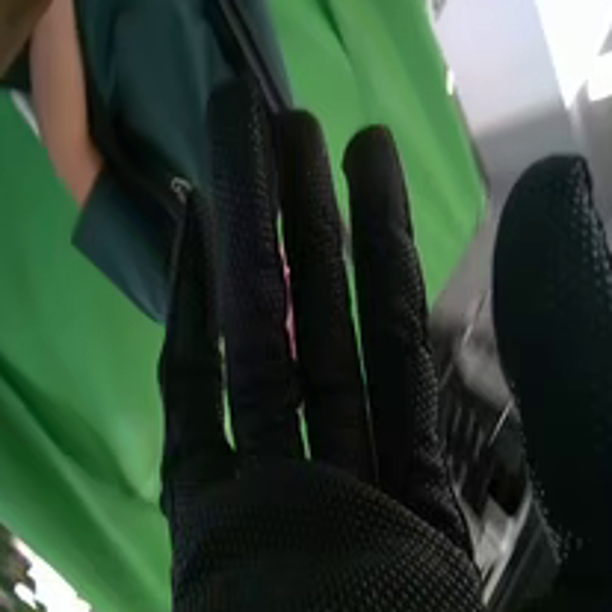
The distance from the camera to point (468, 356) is 113.3 inches.
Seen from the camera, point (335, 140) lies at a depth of 53.3 inches.
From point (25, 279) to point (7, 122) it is 10.8 inches.
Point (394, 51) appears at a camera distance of 55.2 inches.
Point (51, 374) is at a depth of 43.8 inches.
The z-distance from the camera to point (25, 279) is 42.5 inches.
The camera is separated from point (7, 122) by 41.2 inches.
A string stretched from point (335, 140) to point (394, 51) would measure 13.5 inches.
